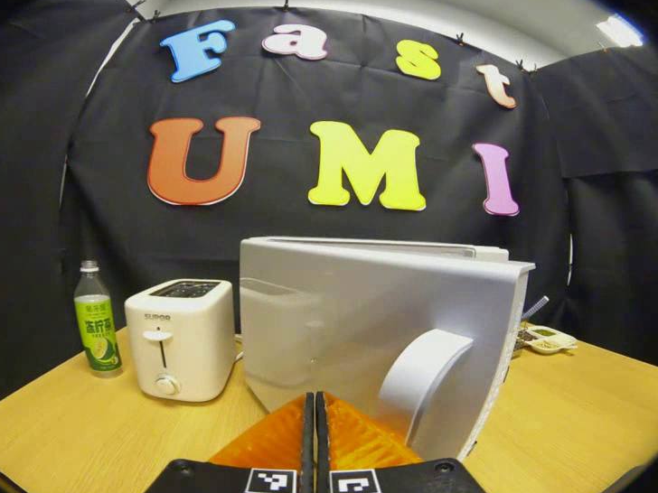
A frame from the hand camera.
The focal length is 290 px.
As far as I can tell, the white toaster at (178,339) is 11.5 inches from the camera.
The distance between the lens and the surface at (169,204) is 27.2 inches.
The front-to-back separation from the surface at (101,402) back to the green-labelled drink bottle at (95,322) is 2.2 inches.
The depth of the surface at (189,320) is 11.9 inches.
Between the surface at (86,222) and the surface at (568,307), the one closer to the camera is the surface at (86,222).
The estimated depth of the surface at (512,134) from the camera is 35.3 inches.
